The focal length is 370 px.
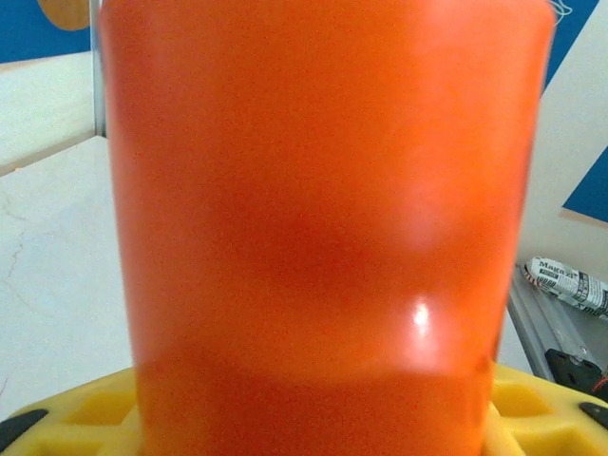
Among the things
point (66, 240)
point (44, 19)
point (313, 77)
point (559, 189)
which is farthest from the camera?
point (559, 189)

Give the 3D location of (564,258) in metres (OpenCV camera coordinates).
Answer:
(0.442, 0.054, 0.629)

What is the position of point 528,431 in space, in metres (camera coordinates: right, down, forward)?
(0.034, 0.031, 0.055)

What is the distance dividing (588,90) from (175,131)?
0.64 metres

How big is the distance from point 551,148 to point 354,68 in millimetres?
637

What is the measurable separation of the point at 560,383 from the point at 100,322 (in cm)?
51.1

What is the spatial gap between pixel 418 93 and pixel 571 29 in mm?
601

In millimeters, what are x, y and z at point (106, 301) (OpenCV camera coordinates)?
(-191, 72, 359)

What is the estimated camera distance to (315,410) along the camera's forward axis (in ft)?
0.16

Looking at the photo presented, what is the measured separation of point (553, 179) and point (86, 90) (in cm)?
75.2

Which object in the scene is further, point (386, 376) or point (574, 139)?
point (574, 139)

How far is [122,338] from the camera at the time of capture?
331mm

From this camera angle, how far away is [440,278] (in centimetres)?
4.9

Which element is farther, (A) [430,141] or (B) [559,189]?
(B) [559,189]

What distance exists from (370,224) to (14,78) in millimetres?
588

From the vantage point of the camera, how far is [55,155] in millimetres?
539

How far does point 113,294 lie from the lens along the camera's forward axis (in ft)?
1.21

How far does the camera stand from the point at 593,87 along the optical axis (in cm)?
50.6

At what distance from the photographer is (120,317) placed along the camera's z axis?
0.35 metres

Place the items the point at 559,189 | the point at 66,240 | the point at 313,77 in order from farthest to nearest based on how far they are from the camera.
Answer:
the point at 559,189, the point at 66,240, the point at 313,77

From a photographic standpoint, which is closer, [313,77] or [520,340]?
[313,77]

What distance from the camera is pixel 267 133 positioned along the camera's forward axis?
4.4 centimetres

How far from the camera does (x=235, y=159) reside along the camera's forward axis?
0.148ft
